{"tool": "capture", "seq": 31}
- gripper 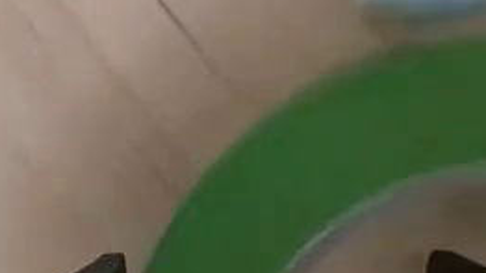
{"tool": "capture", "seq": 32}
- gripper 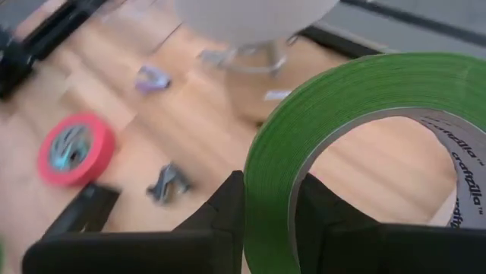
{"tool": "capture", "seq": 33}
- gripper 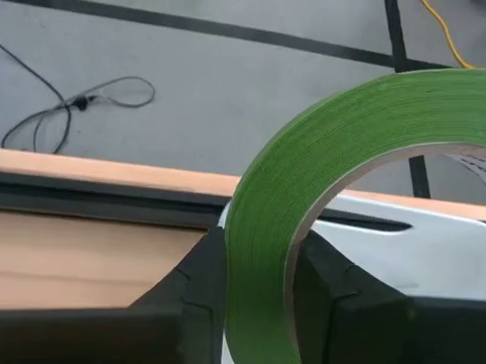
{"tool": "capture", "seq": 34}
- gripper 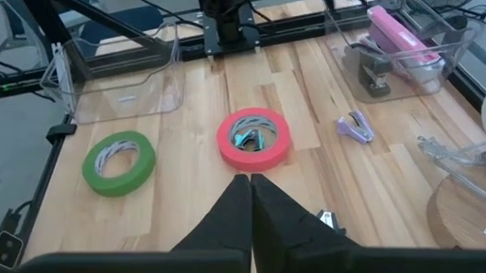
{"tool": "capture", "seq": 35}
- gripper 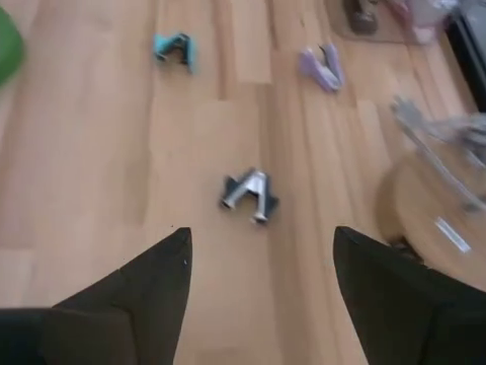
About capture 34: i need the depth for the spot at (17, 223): 44.2 cm.
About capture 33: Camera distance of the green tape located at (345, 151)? 8.2 cm.
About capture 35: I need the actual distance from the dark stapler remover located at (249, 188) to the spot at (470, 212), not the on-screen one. 20.2 cm.
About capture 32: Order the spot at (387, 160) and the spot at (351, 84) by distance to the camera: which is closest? The spot at (351, 84).
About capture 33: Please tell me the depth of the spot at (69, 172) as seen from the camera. 19.2 cm.
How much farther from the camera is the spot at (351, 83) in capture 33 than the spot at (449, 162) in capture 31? 130.8 cm.
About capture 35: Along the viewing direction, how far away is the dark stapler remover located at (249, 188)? 30.5 cm.
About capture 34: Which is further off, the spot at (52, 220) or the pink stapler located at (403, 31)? The pink stapler located at (403, 31).
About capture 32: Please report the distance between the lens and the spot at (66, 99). 45.9 cm.
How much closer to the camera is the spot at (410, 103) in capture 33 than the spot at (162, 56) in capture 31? 3.2 cm.
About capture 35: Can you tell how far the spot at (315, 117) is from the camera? 36.6 cm.
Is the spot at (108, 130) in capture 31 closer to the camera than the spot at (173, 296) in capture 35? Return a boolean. False
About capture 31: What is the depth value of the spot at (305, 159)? 9.0 cm.
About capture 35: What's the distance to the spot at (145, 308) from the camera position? 6.2 cm.
